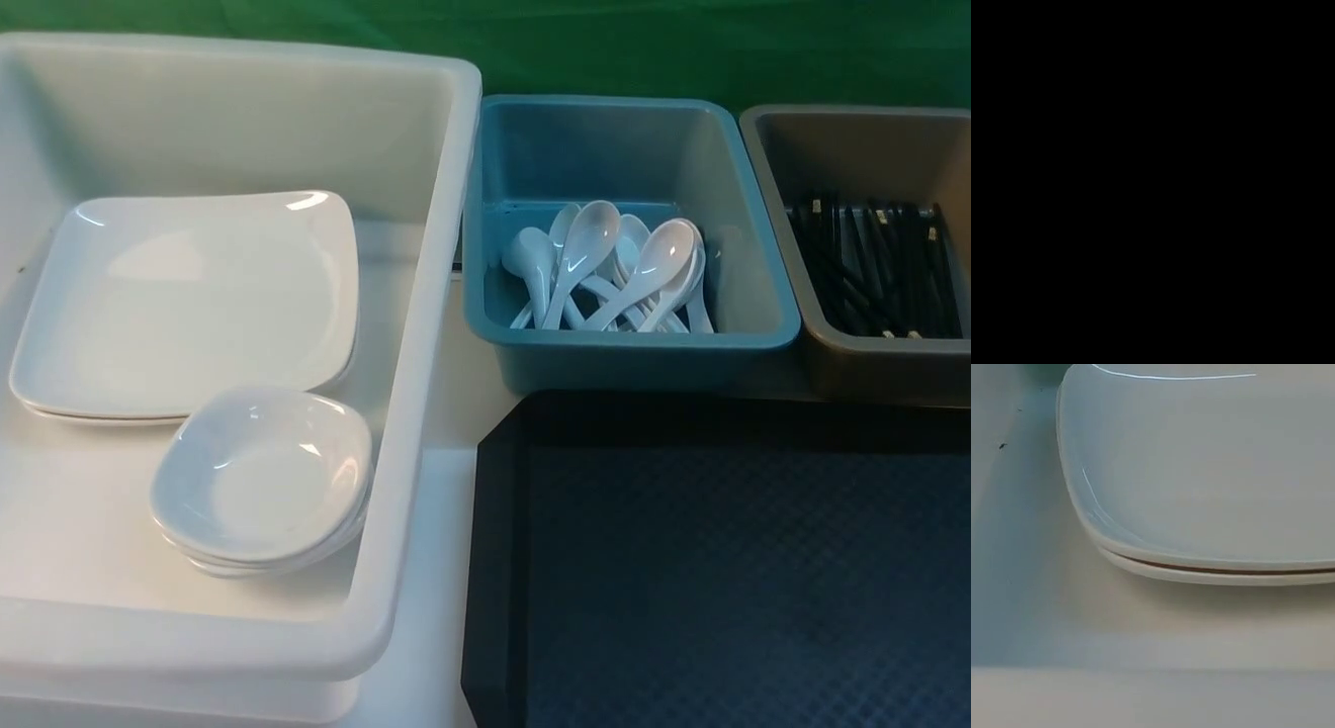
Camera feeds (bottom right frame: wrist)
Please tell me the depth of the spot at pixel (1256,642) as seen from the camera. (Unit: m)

0.37 m

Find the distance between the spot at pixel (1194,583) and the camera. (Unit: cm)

41 cm

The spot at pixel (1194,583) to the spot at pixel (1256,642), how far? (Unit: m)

0.05 m

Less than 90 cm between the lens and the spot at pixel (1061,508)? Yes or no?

yes

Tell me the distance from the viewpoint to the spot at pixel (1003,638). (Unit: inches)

15 in

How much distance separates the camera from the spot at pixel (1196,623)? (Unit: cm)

38 cm

